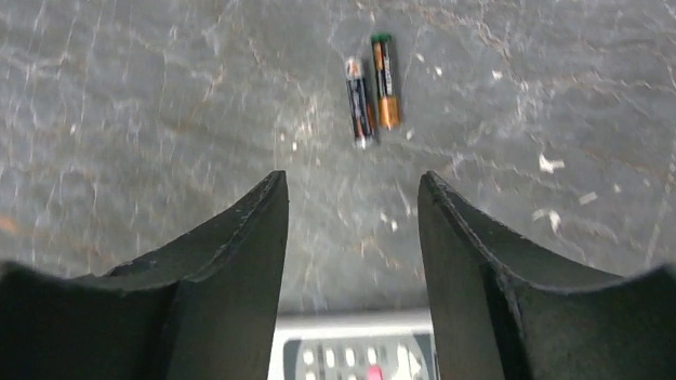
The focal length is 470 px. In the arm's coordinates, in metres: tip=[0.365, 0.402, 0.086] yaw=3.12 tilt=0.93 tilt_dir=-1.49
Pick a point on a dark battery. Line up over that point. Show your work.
Dark battery: at (361, 112)
Where the gripper would land: (374, 168)
Gap right in the image: about -0.006 m
Gap up in the image: about 0.027 m
Image right, in the arm's axes = (cos(yaw), sin(yaw)) = (cos(3.12), sin(3.12)) = (-1.000, 0.022)
Image up, in the arm's axes = (-sin(yaw), cos(yaw)) = (-0.022, -1.000)
Move = gap right * image right + gap up * image up = -0.006 * (-1.000, 0.022) + 0.027 * (-0.022, -1.000) = (0.005, -0.027) m
Goal = tip + move = (0.365, 0.402) + (0.005, -0.027) = (0.370, 0.375) m
Length of the move = sqrt(0.005^2 + (-0.027)^2) = 0.027 m
Lined up to begin with (within 0.02 m)? 0.027 >= 0.02, so no
